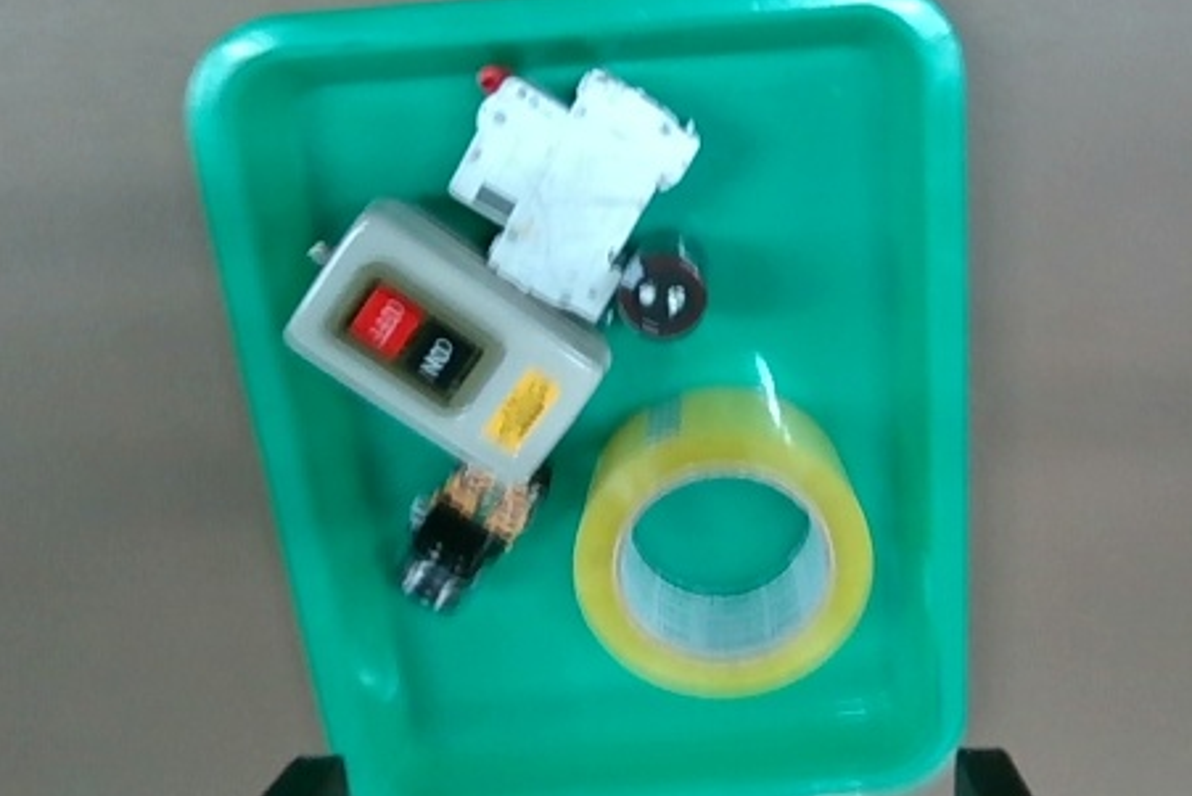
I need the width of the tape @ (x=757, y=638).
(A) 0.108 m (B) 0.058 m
A
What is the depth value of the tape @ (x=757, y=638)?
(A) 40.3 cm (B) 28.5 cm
A
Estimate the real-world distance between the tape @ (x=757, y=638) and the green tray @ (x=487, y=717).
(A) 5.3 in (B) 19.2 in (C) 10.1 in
A
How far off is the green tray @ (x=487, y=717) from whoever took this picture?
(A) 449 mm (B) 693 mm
A
